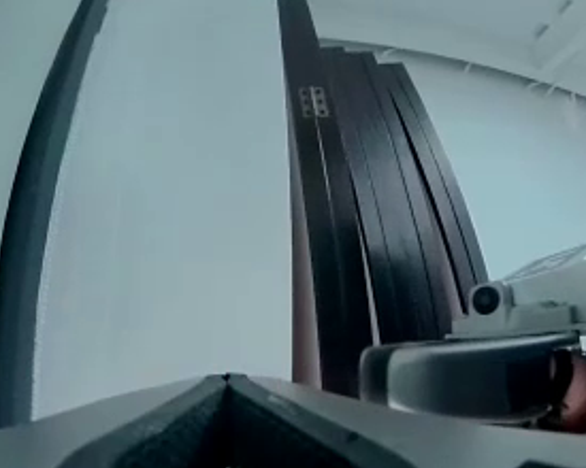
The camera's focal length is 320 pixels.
I want to know how far the surface at [448, 173] is from the camera. I need it in m. Leave out the unit.
0.58
what is distance of the surface at [171, 330] to the camera
I need it in m. Leave out the unit.
0.27
Let me check the distance from the surface at [177, 162] to the surface at [448, 173]. I need it in m. Leave out the unit.
0.49
From this vantage point, how far off is the surface at [495, 158]? I need it in m. Leave out the unit.
1.80
Has the surface at [50, 232] got more than 0.5m of space between it and the camera?
No
